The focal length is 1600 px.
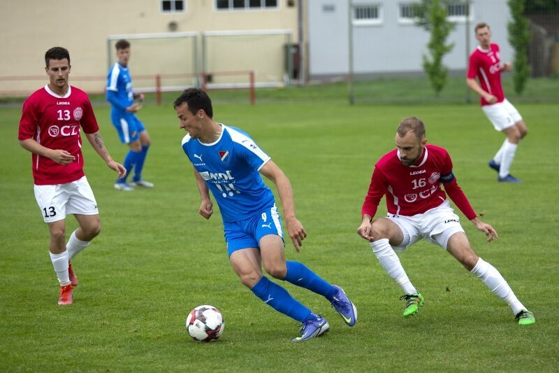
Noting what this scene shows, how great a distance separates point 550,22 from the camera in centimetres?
7844

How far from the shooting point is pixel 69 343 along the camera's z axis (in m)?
11.9

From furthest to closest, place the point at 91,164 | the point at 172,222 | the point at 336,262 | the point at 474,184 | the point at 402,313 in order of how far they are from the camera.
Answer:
the point at 91,164 → the point at 474,184 → the point at 172,222 → the point at 336,262 → the point at 402,313

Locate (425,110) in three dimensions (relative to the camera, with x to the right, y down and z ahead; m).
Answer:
(5.22, -2.69, 57.22)

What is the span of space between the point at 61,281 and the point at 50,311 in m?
0.66

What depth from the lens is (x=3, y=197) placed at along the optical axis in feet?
87.8

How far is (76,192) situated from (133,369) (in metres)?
4.22

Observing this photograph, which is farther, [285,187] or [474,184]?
[474,184]

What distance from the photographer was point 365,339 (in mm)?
11742

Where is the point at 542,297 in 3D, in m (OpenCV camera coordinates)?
(2.25, 0.95, 13.72)

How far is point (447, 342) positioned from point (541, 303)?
218 cm

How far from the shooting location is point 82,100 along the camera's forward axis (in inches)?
576

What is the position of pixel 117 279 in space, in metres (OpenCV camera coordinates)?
(-1.61, 0.92, 15.95)

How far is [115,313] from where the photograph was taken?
13.5 metres

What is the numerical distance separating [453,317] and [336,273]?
3.40 metres

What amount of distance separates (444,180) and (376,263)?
423cm

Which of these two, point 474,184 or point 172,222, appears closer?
point 172,222

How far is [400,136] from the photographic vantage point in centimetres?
1208

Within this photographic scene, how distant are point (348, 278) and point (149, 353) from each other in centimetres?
462

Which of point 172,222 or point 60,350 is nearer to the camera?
point 60,350

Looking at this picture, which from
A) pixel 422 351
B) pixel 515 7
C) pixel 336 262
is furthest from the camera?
pixel 515 7

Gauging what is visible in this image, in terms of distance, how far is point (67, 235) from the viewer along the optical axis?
2109 cm

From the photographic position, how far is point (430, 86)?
7144 centimetres
